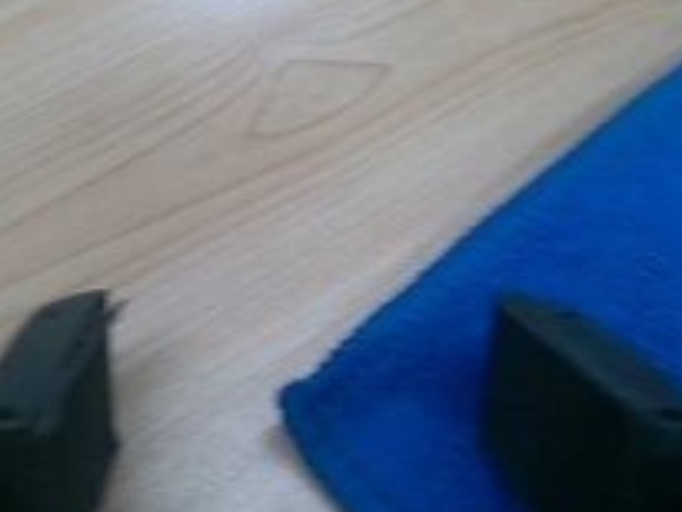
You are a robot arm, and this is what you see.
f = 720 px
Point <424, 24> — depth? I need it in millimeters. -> It's roughly 153 millimeters from the lens.
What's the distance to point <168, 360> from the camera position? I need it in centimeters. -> Approximately 11.0 centimeters.
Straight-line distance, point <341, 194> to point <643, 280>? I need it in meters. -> Roughly 0.050 meters in a straight line.
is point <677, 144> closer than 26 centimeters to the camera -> Yes.
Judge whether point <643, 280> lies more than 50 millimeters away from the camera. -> Yes.
